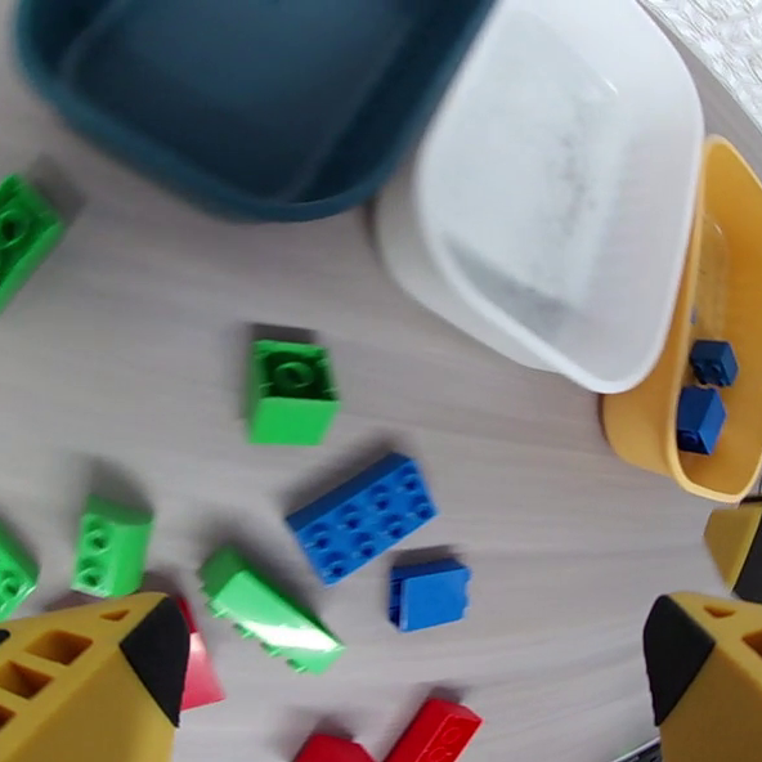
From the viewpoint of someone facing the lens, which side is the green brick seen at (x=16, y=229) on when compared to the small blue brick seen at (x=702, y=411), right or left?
Right

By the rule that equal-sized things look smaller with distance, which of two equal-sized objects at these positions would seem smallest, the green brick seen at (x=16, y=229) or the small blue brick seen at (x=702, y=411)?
The small blue brick

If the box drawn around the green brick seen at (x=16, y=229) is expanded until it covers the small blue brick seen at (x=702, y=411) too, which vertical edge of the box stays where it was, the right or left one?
Left

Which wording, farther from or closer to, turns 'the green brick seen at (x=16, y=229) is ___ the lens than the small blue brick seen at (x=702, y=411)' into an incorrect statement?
Farther from

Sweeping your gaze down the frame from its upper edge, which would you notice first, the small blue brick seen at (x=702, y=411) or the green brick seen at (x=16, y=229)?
The green brick

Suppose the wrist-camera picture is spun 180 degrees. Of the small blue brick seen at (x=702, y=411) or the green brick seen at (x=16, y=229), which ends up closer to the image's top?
The small blue brick

